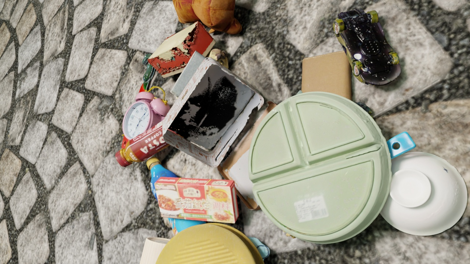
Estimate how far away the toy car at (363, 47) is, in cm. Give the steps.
Endpoints: (350, 10), (384, 84)
Real size ≈ 13.4 cm
Size in pixels = √((384 − 350)² + (84 − 10)²) = 81 px
Focal length ≈ 340 px
Depth = focal length × real size ÷ size in pixels = 340 × 13.4 ÷ 81 = 56.2 cm
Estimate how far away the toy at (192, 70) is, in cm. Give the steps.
Endpoints: (170, 90), (227, 57)
Real size ≈ 14.8 cm
Size in pixels = √((227 − 170)² + (90 − 57)²) = 66 px
Depth = focal length × real size ÷ size in pixels = 340 × 14.8 ÷ 66 = 76.2 cm
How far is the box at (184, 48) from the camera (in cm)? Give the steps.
Endpoints: (153, 68), (208, 33)
Real size ≈ 14.8 cm
Size in pixels = √((208 − 153)² + (68 − 33)²) = 65 px
Depth = focal length × real size ÷ size in pixels = 340 × 14.8 ÷ 65 = 77.4 cm
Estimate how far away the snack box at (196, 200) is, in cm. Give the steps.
Endpoints: (156, 198), (237, 202)
Real size ≈ 14.9 cm
Size in pixels = √((237 − 156)² + (202 − 198)²) = 81 px
Depth = focal length × real size ÷ size in pixels = 340 × 14.9 ÷ 81 = 62.5 cm
